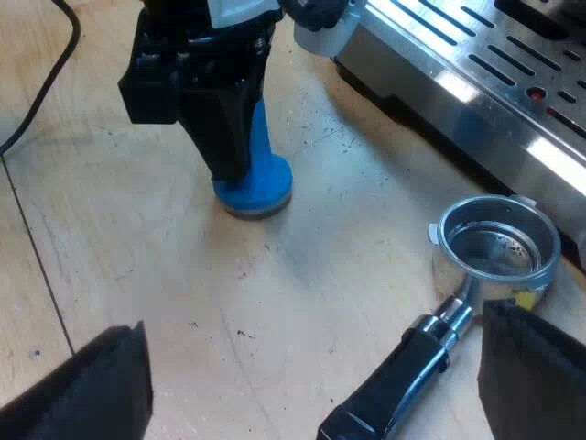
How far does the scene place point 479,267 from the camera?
0.961ft

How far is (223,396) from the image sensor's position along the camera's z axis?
11.11 inches

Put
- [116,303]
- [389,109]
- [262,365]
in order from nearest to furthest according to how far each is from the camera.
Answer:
[262,365] → [116,303] → [389,109]

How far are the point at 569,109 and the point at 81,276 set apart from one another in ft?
0.957

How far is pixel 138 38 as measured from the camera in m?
0.261

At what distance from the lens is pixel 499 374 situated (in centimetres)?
10.0

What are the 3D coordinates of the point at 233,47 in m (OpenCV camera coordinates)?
(-0.033, -0.090, 0.275)

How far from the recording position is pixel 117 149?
39.4 cm

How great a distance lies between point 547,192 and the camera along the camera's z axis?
0.300 metres

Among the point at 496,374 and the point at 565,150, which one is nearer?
the point at 496,374

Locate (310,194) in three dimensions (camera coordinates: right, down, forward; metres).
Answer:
(0.006, -0.023, 0.359)

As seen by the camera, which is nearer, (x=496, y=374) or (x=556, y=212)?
(x=496, y=374)

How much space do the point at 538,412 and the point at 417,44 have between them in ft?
1.002

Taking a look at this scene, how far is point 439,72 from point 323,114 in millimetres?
94

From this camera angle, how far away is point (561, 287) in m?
0.308

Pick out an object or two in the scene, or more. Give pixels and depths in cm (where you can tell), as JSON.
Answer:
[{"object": "metal holder", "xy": [498, 243], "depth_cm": 30.5}, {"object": "black cable", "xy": [37, 101]}]

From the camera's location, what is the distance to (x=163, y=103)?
0.783 feet

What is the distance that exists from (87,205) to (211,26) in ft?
0.535
